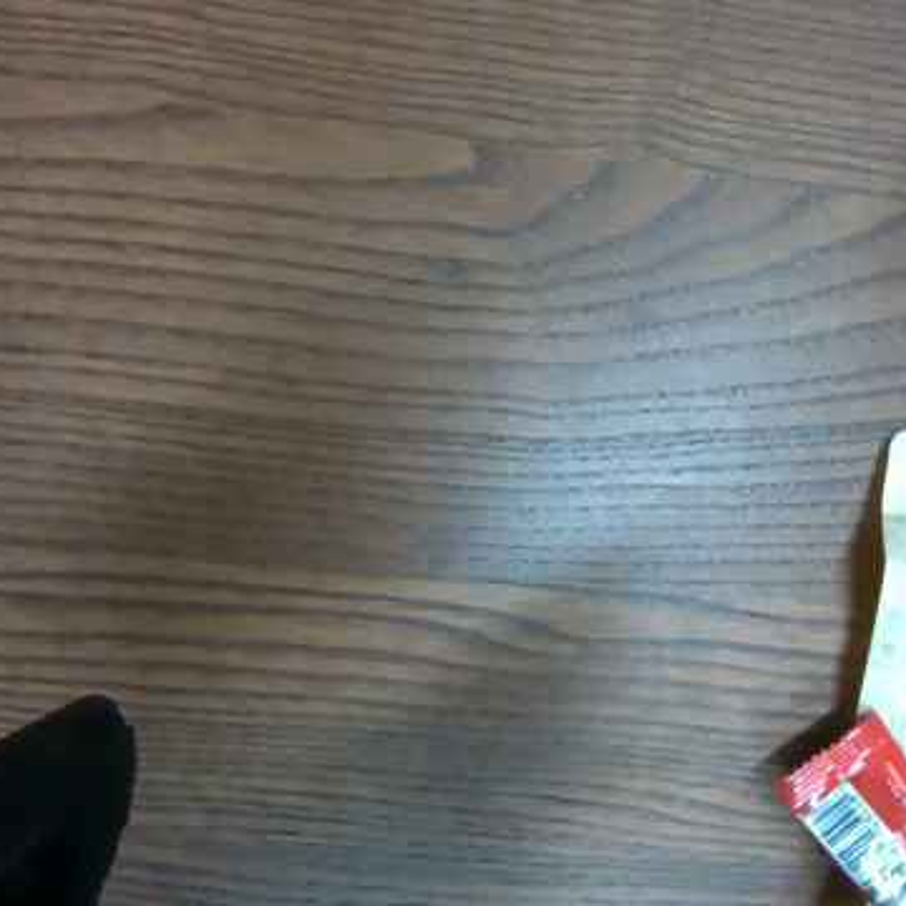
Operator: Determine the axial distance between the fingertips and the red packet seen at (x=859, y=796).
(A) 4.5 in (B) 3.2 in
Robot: (B)
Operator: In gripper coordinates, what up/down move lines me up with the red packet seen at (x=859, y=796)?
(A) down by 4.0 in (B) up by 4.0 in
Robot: (A)
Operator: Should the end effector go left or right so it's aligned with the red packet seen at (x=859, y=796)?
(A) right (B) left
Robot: (A)
